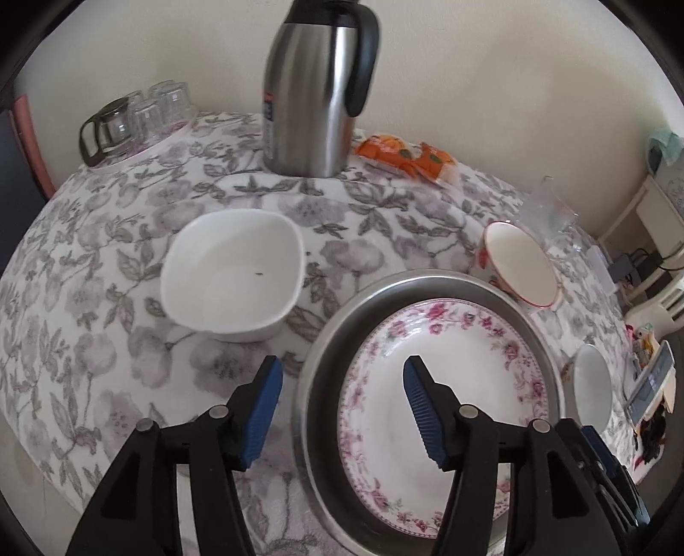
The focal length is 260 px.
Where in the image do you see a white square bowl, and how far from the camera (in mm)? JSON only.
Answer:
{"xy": [233, 278], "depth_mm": 238}

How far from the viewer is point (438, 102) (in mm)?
375

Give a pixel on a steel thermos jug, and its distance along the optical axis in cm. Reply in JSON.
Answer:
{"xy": [312, 94], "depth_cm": 22.8}

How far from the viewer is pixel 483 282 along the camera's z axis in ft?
0.680

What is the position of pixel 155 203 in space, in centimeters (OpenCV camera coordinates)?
(-25.0, -12.2, 27.3)

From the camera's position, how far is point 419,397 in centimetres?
9.2

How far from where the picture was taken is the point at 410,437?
0.547 ft

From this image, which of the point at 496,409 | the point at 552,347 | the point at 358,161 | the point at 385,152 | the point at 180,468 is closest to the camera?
the point at 180,468

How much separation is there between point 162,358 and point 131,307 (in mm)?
70

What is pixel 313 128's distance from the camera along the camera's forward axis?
0.874 ft

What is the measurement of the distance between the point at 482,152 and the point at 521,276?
0.334m

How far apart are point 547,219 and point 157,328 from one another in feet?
1.586

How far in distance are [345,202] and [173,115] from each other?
0.405 m

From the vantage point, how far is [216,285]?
232mm

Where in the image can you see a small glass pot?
(115, 127)

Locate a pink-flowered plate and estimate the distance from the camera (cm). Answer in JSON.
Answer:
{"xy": [400, 427], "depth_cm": 17.0}

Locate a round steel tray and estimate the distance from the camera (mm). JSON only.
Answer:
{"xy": [316, 385], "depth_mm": 148}

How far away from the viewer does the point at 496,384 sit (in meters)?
0.189

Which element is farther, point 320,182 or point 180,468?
point 320,182

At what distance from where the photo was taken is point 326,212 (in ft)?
0.956

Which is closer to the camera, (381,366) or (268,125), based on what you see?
(381,366)

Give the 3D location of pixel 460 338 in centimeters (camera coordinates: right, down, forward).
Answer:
(10.0, 3.7, 20.3)
